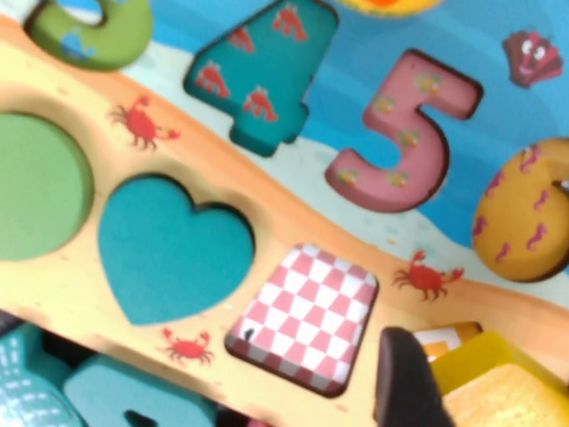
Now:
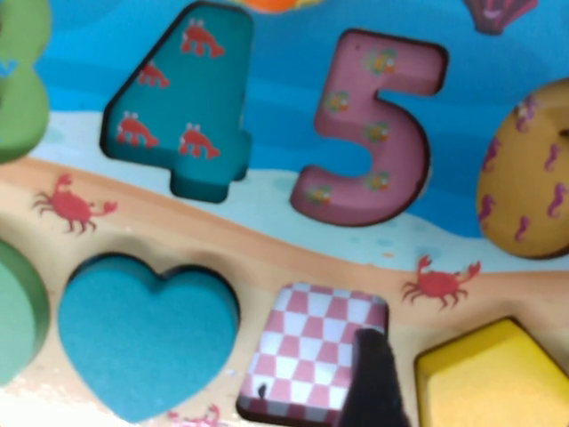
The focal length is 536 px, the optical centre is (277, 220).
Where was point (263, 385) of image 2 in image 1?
[251, 330]
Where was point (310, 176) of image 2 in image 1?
[346, 158]
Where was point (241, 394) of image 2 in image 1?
[230, 332]
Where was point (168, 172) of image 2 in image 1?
[231, 120]
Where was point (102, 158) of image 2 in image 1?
[181, 93]
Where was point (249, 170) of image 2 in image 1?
[299, 137]
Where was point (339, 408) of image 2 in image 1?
[310, 368]
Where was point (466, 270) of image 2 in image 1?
[450, 273]
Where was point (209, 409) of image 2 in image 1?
[200, 335]
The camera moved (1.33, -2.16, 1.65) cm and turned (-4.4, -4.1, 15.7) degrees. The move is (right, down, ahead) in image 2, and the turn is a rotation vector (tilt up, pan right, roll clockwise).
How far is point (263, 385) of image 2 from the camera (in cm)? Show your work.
Match in image 1: (251, 330)
Lens distortion: small
Without the rotation = (251, 330) rotated by (4.4, 4.1, -15.7) degrees = (314, 286)
Parallax in y = 286 − 385 = -99 px
Pixels from centre = 286 − 220 = 66 px
Depth = (focal length × move down − pixels from centre × move ahead) ÷ parallax = (536 × (-2.16) − 66 × 1.65) ÷ (-99) = (-1157.76 − 108.9) ÷ (-99) = -1266.66 ÷ (-99) = 12.8 cm
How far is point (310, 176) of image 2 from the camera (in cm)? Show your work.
Match in image 1: (346, 158)
Lens distortion: small
Without the rotation = (346, 158) rotated by (4.4, 4.1, -15.7) degrees = (361, 93)
Parallax in y = 93 − 176 = -83 px
Pixels from centre = 93 − 220 = -127 px
Depth = (focal length × move down − pixels from centre × move ahead) ÷ parallax = (536 × (-2.16) − (-127) × 1.65) ÷ (-83) = (-1157.76 − (-209.55)) ÷ (-83) = -948.21 ÷ (-83) = 11.4 cm
